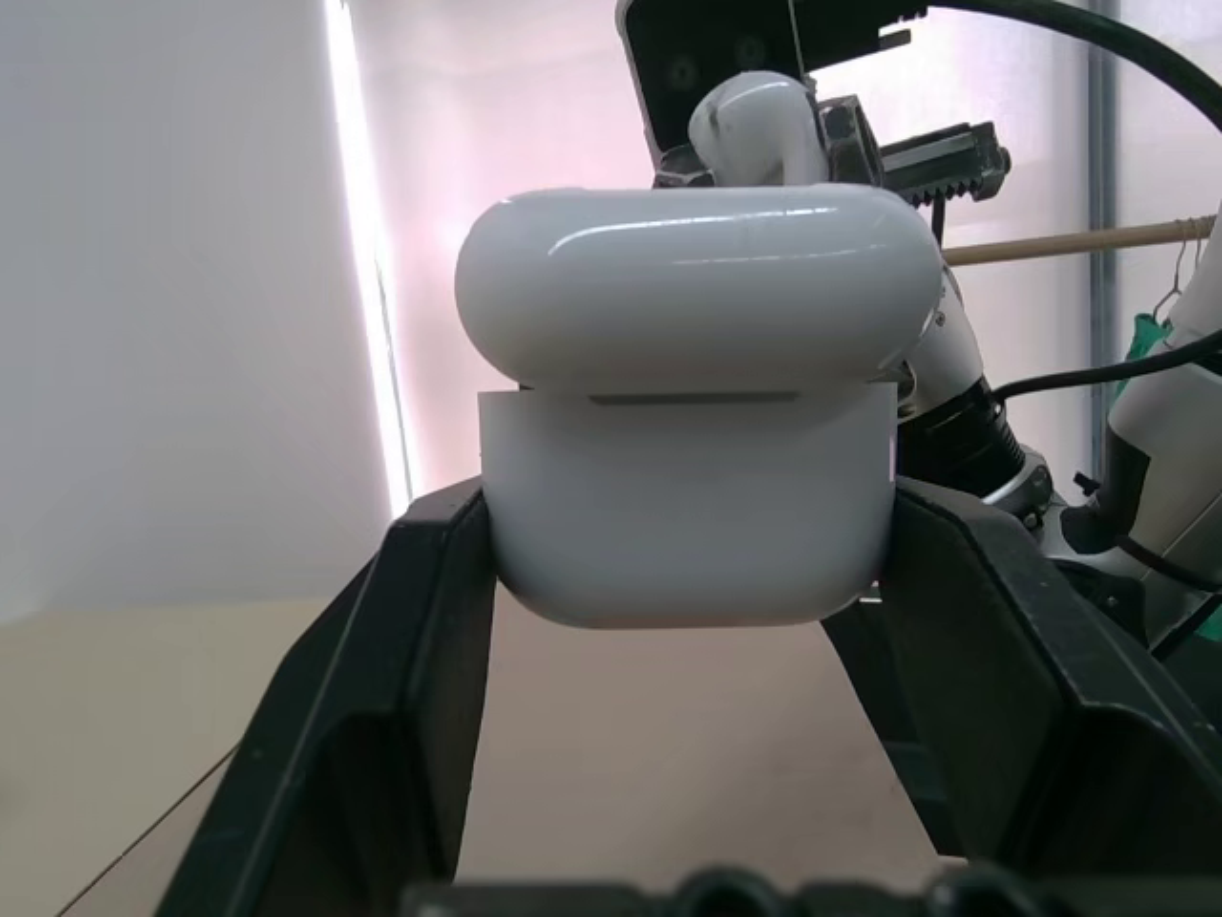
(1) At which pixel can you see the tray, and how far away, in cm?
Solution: I can't find the tray in this picture.
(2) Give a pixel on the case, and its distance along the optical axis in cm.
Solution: (692, 518), 8.8 centimeters
